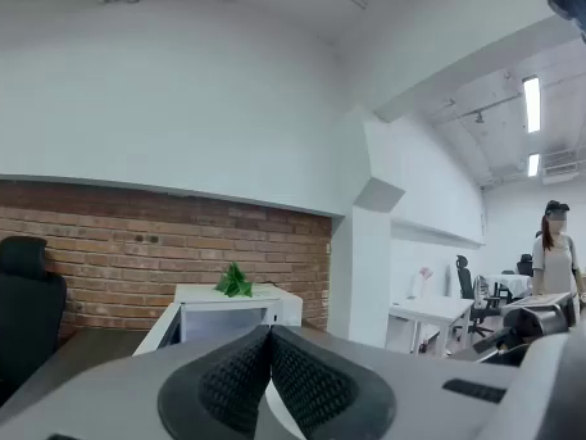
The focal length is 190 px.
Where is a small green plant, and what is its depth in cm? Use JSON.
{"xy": [232, 281], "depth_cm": 66.6}
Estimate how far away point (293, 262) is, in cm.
112.9
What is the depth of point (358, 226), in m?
1.131
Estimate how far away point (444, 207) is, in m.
2.066
